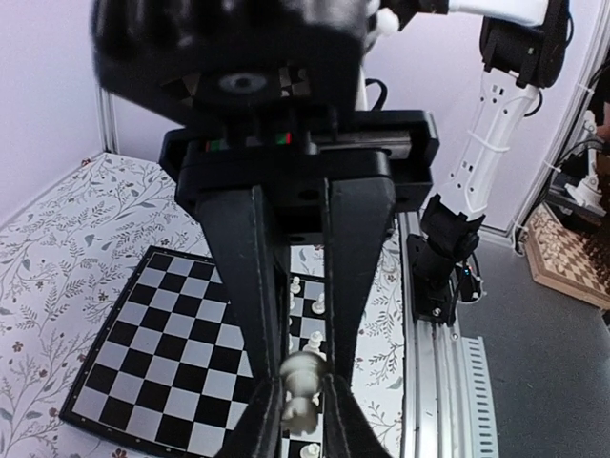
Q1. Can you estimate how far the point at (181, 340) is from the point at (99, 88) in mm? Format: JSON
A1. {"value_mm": 654}

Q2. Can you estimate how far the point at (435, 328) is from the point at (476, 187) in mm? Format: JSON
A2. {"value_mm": 208}

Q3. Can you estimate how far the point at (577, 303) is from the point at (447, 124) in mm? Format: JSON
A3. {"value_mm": 472}

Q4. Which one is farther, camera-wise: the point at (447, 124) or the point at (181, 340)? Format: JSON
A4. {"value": "point at (447, 124)"}

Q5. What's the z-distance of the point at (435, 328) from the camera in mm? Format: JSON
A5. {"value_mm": 428}

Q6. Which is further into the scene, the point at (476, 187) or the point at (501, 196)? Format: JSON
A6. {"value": "point at (501, 196)"}

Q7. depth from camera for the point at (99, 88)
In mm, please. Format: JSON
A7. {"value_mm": 637}

